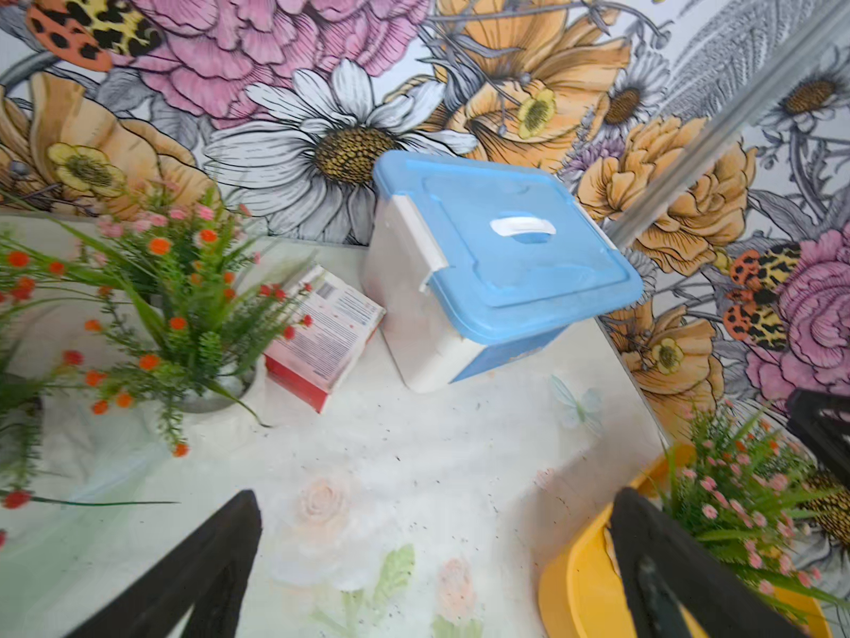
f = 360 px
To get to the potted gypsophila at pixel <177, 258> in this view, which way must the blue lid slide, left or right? left
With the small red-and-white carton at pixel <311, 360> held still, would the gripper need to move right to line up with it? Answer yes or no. No.
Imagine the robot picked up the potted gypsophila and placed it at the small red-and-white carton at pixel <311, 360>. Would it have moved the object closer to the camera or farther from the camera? farther
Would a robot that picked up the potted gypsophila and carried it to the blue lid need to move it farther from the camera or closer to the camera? farther
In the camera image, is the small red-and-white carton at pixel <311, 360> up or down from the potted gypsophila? down
